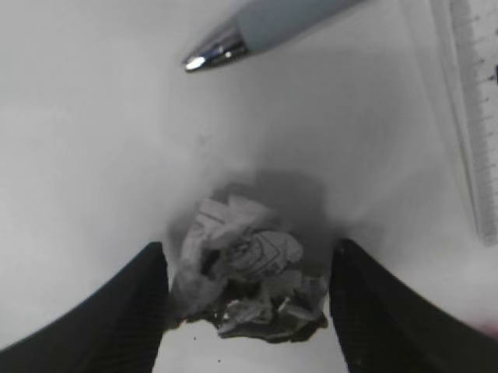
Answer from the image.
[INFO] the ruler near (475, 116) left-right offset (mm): right: 57
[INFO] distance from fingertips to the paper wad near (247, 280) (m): 0.018
